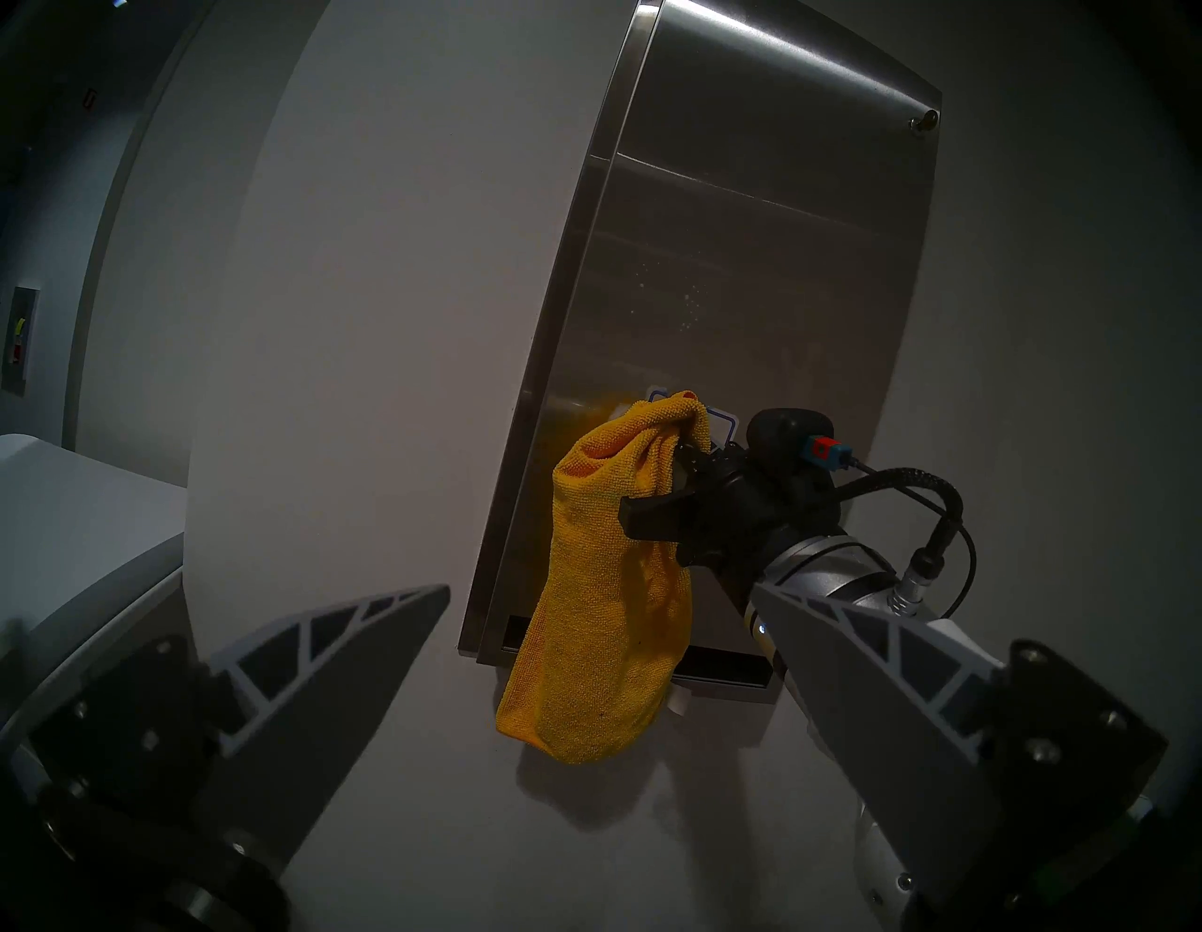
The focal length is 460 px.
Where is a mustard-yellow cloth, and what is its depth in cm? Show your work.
Position in the image: (607, 639)
Edges: (549, 559), (690, 592)
Apparent size = √((690 − 549)² + (592 − 559)²) = 145 px
Actual size ≈ 11.0 cm
Distance from the camera = focal length × actual size / apparent size = 460 × 11.0 / 145 = 34.9 cm
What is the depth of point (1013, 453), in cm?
51.0
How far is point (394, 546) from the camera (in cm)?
40.2
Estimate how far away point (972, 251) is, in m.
0.455
